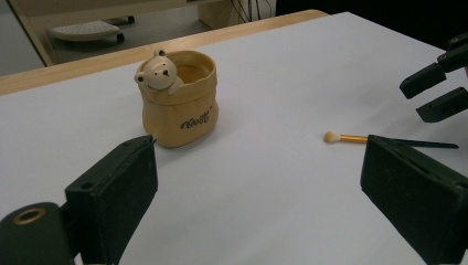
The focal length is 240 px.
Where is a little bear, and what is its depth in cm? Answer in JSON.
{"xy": [158, 76], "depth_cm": 19.3}
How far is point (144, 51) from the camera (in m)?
0.452
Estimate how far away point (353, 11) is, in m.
1.175
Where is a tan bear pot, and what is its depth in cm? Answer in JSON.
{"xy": [181, 113], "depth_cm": 23.1}
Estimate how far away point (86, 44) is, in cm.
163.5
